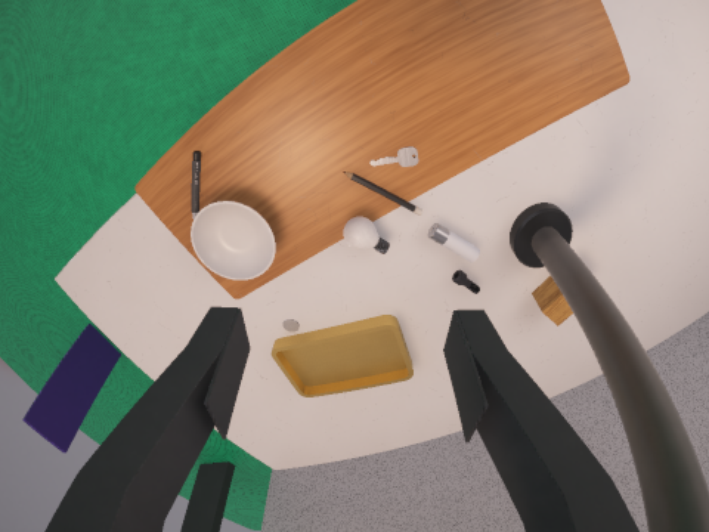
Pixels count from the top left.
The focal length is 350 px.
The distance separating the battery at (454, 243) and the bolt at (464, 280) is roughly 0.062 meters.
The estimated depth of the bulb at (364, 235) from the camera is 0.395 meters.
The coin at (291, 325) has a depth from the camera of 0.523 meters.
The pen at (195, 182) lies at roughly 0.389 meters from the camera.
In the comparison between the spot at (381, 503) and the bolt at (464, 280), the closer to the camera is the bolt at (464, 280).
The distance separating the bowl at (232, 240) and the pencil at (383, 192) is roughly 0.205 meters.
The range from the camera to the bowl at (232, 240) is 0.440 meters.
